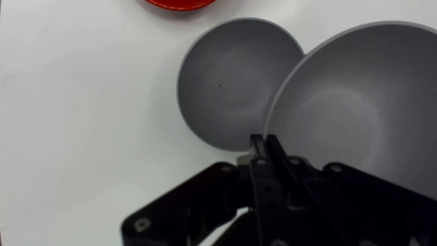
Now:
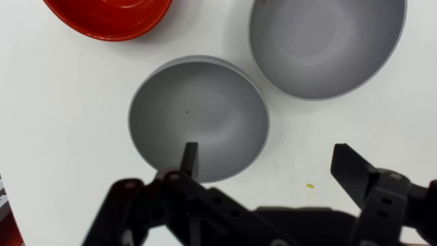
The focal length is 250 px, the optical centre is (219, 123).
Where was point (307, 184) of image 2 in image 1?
hidden
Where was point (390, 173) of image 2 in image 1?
on the gripper
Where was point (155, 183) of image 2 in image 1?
on the gripper
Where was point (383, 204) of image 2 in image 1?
on the gripper
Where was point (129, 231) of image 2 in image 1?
on the gripper
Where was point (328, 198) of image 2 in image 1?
hidden
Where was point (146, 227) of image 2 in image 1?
on the gripper
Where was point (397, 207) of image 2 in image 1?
on the gripper
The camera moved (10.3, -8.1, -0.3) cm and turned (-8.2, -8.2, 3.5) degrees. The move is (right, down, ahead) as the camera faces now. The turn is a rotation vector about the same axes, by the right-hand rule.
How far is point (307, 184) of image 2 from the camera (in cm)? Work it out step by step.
Same point in image 1: hidden, so can't triangulate
Depth ~ 44.5 cm
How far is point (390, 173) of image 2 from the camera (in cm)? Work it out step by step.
Same point in image 1: it moves with the camera, so can't triangulate
Depth ~ 11.9 cm
